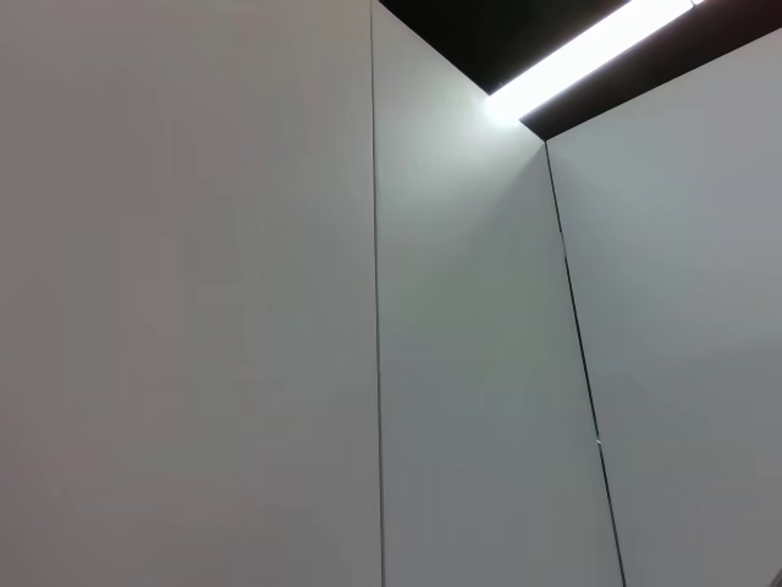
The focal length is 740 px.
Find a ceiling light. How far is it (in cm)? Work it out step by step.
Pixel: (528, 98)
Edges: (582, 33), (602, 64)
Size in the image = sqrt((602 - 582)^2 + (64 - 33)^2) = 37 px
True size: about 13.9 cm
Distance from the camera = focal length * true size / size in the image = 740 * 13.9 / 37 = 278.0 cm
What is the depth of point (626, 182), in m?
1.115
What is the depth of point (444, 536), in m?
0.704
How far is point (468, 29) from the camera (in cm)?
292.4
